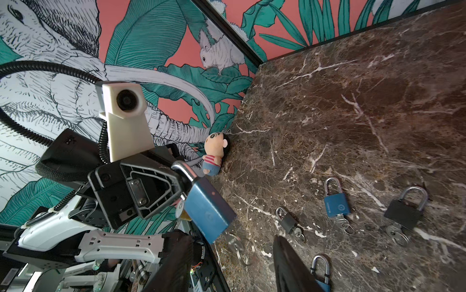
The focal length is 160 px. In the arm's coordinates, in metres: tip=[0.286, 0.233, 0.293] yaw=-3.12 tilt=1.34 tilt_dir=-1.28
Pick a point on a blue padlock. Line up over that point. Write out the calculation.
Blue padlock: at (211, 213)
Spot straight below the gripper: (374, 284)
Error right in the picture ≈ -0.020 m
Error up in the picture ≈ 0.024 m
Picture right, in the arm's axes = (cos(yaw), sin(yaw)) = (cos(-3.12), sin(-3.12)) = (-1.000, -0.022)
Picture up, in the arm's axes = (-sin(yaw), cos(yaw)) = (0.022, -1.000)
Move = error right × picture right + error up × picture up = -0.020 × (-1.000, -0.022) + 0.024 × (0.022, -1.000) = (0.021, -0.024) m
Goal = tip + move = (0.286, 0.233) + (0.021, -0.024) = (0.307, 0.209) m
Length of the move = √(0.021² + (-0.024)²) = 0.032 m
Lined up before moving (within 0.02 m)? 0.032 ≥ 0.02, so no
